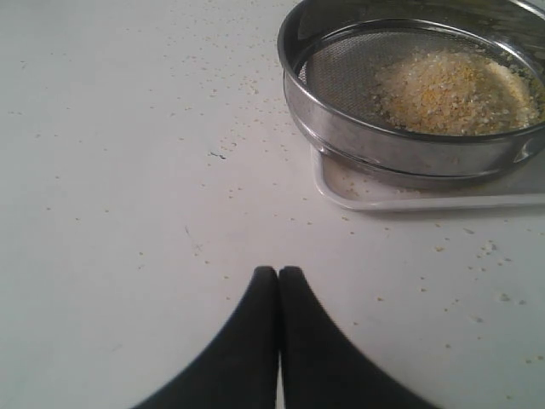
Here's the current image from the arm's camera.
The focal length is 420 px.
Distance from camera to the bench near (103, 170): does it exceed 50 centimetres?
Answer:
no
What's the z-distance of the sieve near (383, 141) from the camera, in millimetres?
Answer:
243 millimetres
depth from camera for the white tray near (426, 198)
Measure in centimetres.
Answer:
26.8 centimetres
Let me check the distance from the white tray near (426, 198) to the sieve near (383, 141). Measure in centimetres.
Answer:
5.4 centimetres
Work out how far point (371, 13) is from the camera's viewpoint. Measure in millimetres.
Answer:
380 millimetres
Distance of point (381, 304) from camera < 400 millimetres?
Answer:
yes
